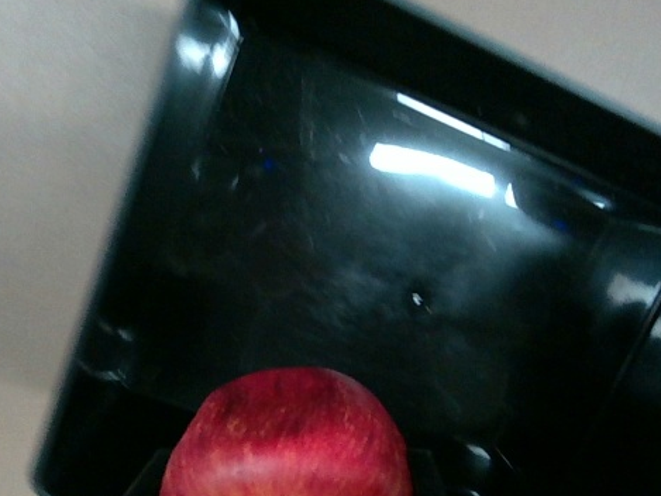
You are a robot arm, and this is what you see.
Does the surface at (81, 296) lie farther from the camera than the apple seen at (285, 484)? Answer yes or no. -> Yes.
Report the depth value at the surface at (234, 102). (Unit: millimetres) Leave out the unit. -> 331
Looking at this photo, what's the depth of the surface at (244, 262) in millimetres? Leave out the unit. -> 347
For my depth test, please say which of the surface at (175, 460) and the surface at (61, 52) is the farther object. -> surface at (61, 52)
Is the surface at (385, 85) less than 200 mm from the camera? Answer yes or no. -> No.
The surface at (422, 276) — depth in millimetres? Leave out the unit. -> 354
